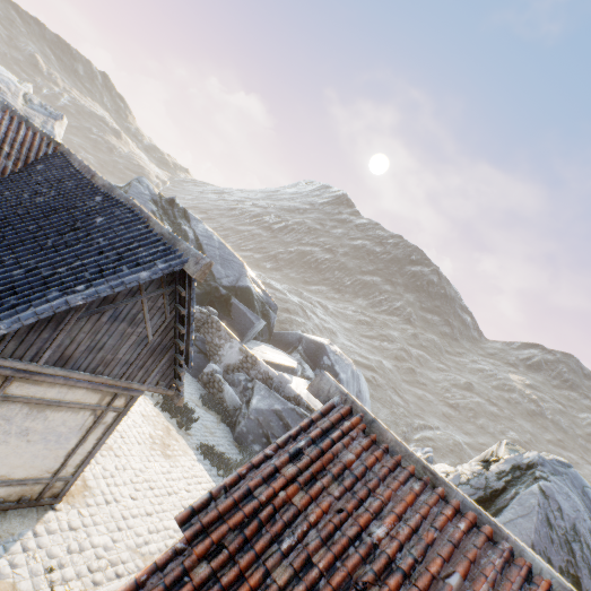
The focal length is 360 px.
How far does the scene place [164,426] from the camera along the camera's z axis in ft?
42.9

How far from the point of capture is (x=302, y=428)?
460 cm

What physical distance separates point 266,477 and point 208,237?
24250 millimetres

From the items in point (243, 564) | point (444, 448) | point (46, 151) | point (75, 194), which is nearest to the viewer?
point (243, 564)

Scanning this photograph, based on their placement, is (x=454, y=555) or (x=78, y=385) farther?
(x=78, y=385)

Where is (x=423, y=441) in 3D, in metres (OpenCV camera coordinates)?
(14.77, 16.91, 41.21)

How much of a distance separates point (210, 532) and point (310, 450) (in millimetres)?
1408

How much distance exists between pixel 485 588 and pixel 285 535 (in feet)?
6.47

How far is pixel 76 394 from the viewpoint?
21.7 feet

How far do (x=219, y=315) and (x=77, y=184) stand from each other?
15474 mm

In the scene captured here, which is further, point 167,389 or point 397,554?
point 167,389

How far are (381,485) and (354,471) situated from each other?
339 millimetres

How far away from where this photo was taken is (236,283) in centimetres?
2542

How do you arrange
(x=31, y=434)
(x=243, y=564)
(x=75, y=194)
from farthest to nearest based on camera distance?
(x=75, y=194) → (x=31, y=434) → (x=243, y=564)

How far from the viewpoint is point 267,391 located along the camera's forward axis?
17530 millimetres

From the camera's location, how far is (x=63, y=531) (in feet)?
23.4

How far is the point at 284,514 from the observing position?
3.82m

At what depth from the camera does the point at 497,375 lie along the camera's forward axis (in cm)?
7841

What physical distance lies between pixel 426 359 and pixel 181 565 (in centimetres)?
7533

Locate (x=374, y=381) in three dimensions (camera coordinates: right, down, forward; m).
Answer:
(10.69, 11.67, 48.34)

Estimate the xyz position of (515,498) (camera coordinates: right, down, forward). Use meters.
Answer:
(5.69, 5.27, 9.17)

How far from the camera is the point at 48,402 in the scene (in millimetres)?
6267

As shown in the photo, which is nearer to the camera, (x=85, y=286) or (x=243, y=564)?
(x=243, y=564)
